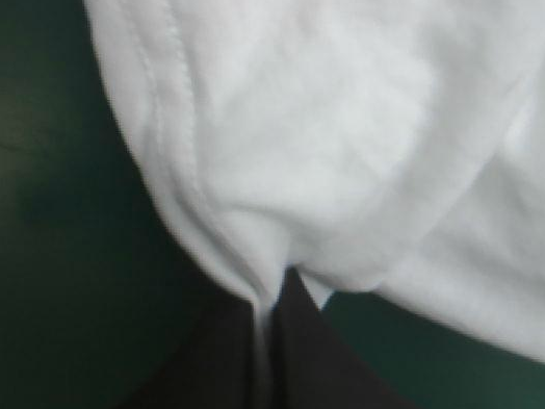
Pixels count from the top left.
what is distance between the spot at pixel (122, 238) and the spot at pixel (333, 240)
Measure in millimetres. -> approximately 47 millimetres
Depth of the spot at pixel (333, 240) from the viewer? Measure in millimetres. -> approximately 119 millimetres
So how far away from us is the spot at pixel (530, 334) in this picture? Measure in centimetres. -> approximately 13.4 centimetres
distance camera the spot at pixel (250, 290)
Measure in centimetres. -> approximately 10.4 centimetres
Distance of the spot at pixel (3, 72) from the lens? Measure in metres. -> approximately 0.095 metres
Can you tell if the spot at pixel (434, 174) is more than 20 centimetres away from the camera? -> nope
